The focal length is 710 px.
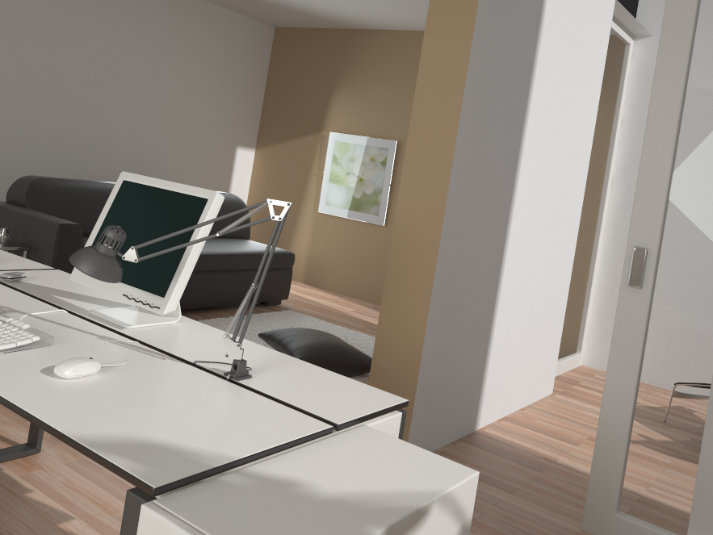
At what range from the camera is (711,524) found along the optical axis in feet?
8.73

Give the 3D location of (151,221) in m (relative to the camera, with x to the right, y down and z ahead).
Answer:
(-0.63, -0.14, 2.21)

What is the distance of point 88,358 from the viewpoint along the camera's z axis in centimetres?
171

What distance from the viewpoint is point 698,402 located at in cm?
266

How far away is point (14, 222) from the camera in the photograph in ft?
14.9

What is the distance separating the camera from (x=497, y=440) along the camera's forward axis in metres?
3.75

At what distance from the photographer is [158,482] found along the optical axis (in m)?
1.25

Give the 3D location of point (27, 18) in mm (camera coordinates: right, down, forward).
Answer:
(-2562, -1925, 5393)

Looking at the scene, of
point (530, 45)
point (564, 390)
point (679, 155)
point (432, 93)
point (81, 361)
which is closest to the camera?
point (81, 361)

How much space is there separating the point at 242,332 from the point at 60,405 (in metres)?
0.47

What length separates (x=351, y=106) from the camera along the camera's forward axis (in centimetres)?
693

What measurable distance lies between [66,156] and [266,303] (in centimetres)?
208

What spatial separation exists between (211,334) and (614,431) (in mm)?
1617

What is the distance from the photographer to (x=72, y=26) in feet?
18.7

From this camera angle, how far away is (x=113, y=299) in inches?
96.3

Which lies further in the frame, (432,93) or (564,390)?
(564,390)

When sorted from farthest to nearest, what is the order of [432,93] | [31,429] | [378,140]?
[378,140] > [432,93] > [31,429]

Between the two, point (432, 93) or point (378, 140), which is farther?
point (378, 140)

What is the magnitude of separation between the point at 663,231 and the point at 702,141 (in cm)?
37

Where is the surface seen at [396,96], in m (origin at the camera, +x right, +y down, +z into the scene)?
(0.38, -1.63, 6.62)

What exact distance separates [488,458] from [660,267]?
1301mm

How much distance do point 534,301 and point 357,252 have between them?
9.66ft

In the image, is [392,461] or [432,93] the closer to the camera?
[392,461]
